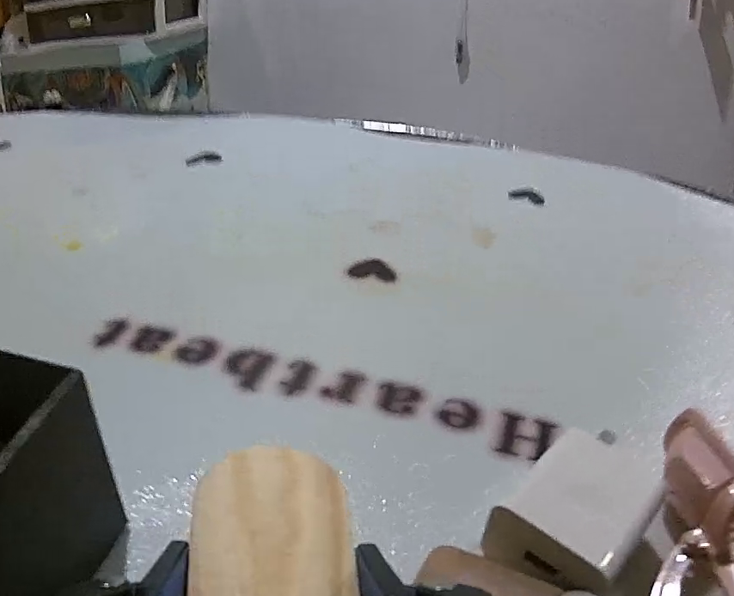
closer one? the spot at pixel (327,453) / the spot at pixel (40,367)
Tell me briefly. Going with the spot at pixel (40,367).
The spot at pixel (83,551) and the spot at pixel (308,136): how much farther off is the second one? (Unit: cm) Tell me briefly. By about 38.3 centimeters.
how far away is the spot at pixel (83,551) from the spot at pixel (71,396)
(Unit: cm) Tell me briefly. Close to 5.3 centimeters.
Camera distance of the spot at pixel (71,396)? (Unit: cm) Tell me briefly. Depth: 15.8 centimeters.
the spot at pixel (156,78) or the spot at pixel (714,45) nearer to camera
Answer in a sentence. It looks like the spot at pixel (714,45) is nearer.
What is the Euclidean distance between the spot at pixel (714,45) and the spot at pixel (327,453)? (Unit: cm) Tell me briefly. Approximately 115.1 centimeters.
